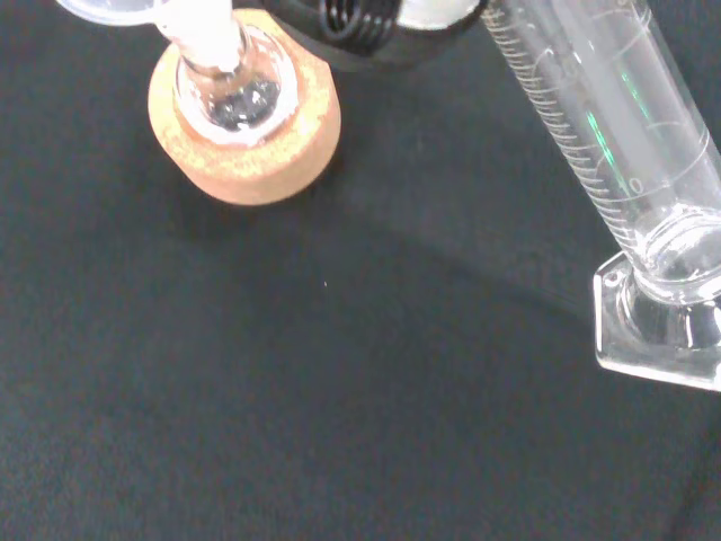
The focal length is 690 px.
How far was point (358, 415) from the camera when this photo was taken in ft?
0.92

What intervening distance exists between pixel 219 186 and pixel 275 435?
107 millimetres

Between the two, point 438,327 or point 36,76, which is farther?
point 36,76

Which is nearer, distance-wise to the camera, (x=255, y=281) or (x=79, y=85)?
(x=255, y=281)

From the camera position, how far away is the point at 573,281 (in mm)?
287

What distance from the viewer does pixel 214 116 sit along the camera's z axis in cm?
28.0

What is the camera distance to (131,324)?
30.0 centimetres

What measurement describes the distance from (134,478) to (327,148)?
159mm

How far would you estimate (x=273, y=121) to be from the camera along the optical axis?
0.929ft

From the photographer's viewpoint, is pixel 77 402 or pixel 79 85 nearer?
pixel 77 402

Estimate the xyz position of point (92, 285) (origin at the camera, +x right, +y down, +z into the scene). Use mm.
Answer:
(-119, 6, 306)

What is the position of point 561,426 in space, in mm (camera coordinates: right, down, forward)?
(78, 61, 272)

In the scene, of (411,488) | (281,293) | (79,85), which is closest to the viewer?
(411,488)

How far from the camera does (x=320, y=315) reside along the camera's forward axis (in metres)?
0.29

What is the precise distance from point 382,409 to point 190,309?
0.307 feet

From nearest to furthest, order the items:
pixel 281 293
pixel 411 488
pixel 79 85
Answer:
pixel 411 488 < pixel 281 293 < pixel 79 85

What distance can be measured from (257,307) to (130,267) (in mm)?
61

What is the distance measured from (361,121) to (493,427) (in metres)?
0.15

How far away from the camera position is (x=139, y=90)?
329 millimetres

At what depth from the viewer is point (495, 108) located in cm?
31.1

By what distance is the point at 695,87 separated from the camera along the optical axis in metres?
0.30

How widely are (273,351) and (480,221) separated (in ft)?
0.34

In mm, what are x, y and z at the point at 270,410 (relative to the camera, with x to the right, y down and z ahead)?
(-38, 58, 284)
